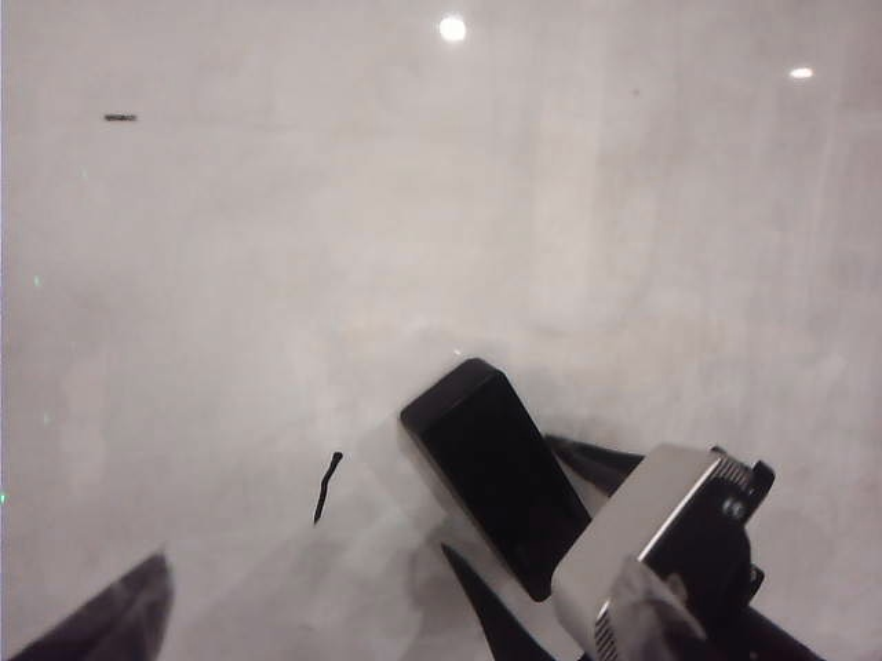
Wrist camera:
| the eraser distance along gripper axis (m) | 0.162 |
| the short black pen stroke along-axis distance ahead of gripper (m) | 0.157 |
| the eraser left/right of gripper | right |
